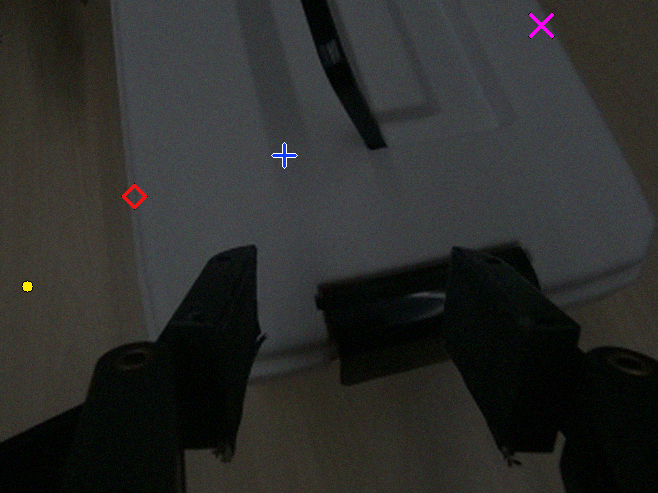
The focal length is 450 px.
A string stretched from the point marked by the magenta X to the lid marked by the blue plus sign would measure five inches.
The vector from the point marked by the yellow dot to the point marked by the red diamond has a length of seven inches.
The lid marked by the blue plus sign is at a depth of six inches.
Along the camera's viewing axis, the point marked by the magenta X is eight inches out.
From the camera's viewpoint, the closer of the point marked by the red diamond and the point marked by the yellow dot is the point marked by the red diamond.
